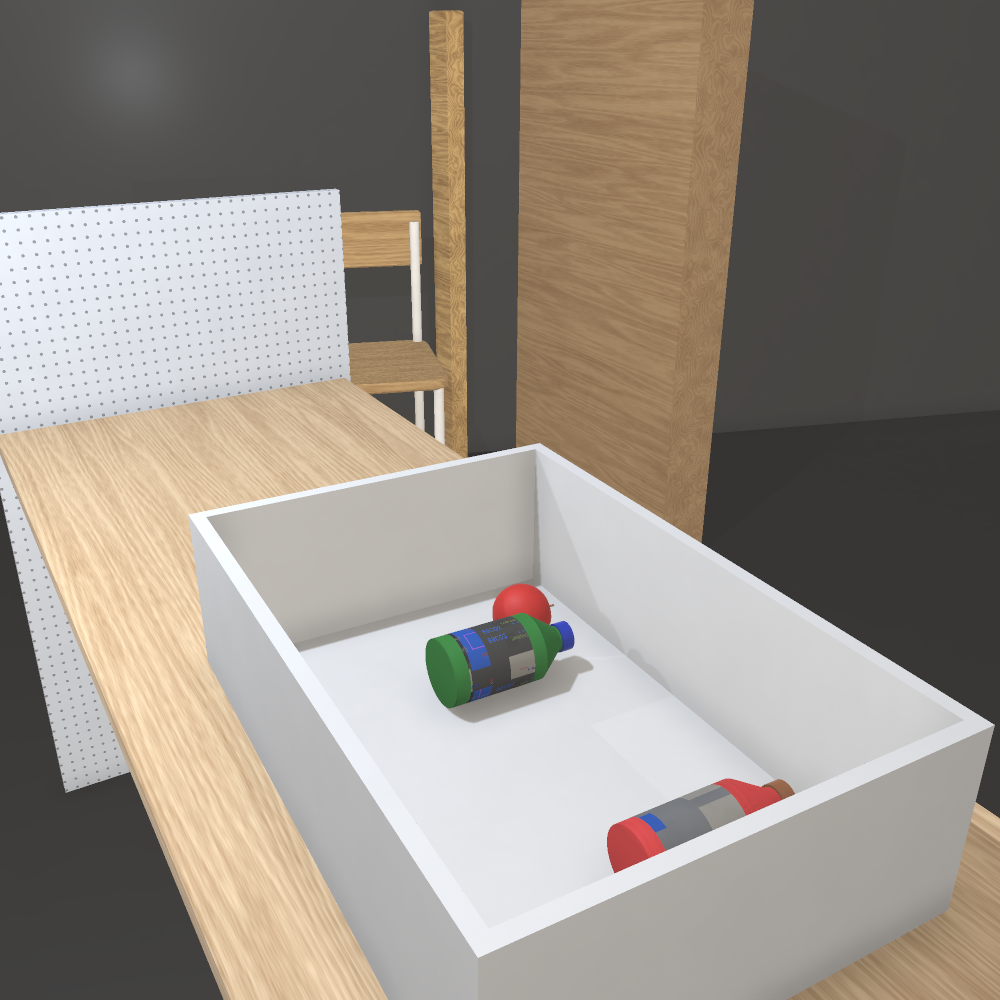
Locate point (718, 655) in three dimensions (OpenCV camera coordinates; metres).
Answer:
(0.200, 0.142, 0.935)

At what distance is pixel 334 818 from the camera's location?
2.384ft

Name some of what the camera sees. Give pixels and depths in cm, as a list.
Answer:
- bottle [493,657]: 97.3 cm

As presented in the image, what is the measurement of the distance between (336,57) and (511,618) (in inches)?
95.73

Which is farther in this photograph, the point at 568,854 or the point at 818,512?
the point at 818,512

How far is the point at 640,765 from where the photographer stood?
0.916 metres

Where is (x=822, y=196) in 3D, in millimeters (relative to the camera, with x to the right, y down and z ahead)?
(1089, -1024, 3456)

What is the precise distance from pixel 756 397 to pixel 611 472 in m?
1.062

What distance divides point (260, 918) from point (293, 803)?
0.329 feet

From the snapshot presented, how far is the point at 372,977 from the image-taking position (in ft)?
2.338

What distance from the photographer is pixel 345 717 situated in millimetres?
978

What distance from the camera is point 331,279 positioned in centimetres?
186.1

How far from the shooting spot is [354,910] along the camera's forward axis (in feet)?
2.392

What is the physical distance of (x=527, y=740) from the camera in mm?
947

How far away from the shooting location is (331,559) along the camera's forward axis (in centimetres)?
108.0

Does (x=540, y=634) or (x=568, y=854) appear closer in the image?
(x=568, y=854)

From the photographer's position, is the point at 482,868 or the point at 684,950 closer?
the point at 684,950

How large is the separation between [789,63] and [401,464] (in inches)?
94.56
